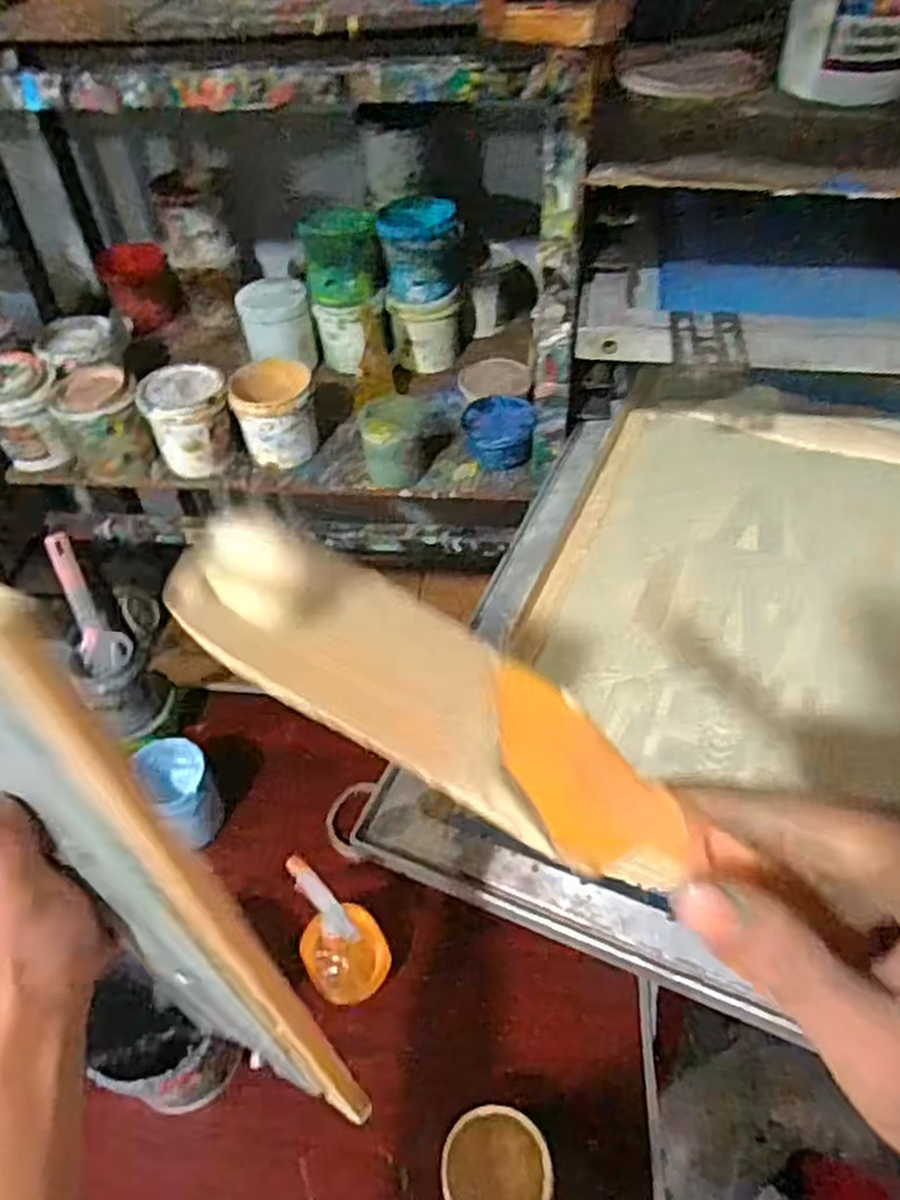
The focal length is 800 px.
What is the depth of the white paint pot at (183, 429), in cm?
122.5
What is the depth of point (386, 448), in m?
1.16
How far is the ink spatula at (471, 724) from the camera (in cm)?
18.6
